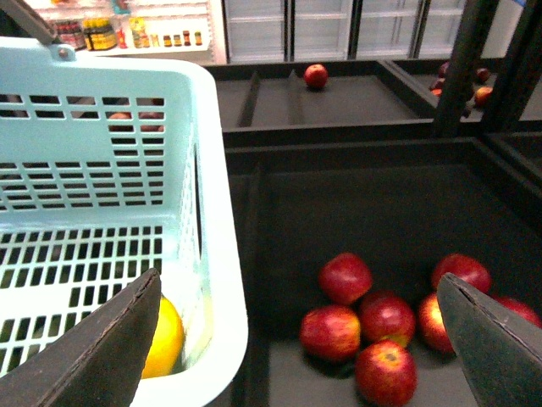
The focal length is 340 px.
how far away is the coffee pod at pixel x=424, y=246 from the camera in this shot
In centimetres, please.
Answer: Not visible
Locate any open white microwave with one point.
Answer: No open white microwave in this image
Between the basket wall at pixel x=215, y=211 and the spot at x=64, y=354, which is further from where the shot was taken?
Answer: The basket wall at pixel x=215, y=211
